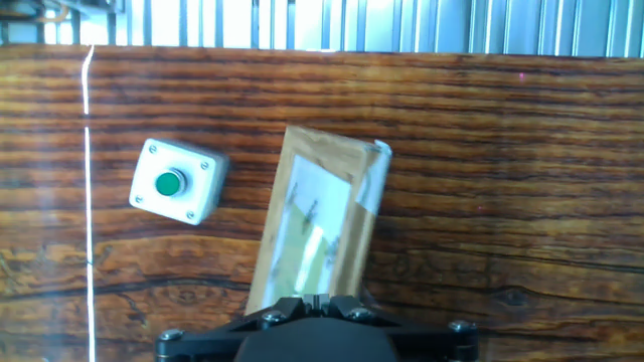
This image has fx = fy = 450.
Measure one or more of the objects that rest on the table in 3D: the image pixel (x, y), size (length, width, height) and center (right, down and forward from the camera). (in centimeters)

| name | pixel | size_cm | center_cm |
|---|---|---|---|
| white push button box | [181, 182] | [7.9, 7.4, 8.6] | [-14.3, -0.4, 47.8] |

